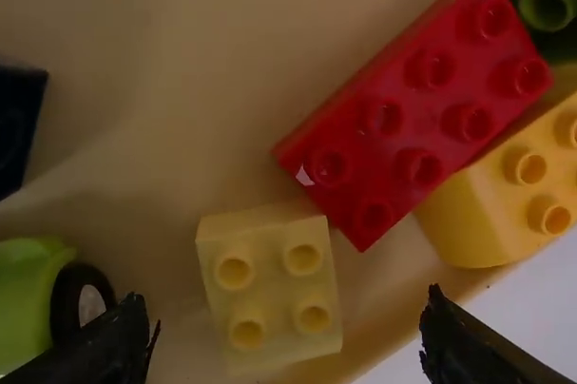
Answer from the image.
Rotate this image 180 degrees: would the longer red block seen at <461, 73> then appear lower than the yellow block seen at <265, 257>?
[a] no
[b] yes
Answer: b
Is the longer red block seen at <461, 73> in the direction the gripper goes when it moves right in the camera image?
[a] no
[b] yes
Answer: b
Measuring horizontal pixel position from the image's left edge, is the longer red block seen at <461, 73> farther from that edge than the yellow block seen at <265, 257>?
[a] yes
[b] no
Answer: a
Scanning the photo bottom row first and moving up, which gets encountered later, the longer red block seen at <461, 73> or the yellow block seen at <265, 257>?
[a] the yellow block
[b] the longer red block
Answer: b
